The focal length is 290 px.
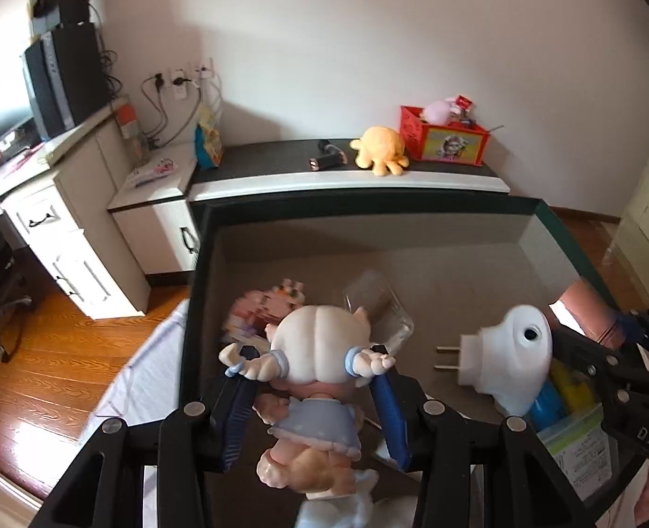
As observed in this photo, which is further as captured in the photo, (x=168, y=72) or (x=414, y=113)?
(x=414, y=113)

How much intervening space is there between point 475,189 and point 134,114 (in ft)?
4.32

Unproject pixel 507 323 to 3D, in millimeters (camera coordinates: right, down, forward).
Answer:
(96, 29, 127)

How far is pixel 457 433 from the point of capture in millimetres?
61

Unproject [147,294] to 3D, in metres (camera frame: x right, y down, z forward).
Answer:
(-0.734, 0.120, 1.031)

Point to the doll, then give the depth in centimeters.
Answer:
(313, 383), 9.6 centimeters

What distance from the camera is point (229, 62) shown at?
828 mm

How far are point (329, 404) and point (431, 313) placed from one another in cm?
11.9

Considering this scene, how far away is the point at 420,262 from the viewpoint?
0.22m

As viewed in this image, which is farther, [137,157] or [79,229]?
[137,157]

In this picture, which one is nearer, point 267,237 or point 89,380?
point 267,237

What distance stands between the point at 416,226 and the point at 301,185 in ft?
2.26

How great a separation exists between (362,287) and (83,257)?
0.95 meters

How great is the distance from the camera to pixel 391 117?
109.0cm

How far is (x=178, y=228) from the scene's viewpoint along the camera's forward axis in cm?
87.6

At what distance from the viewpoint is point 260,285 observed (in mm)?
195

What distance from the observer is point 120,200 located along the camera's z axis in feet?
2.54

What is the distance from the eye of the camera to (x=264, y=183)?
86.2 cm
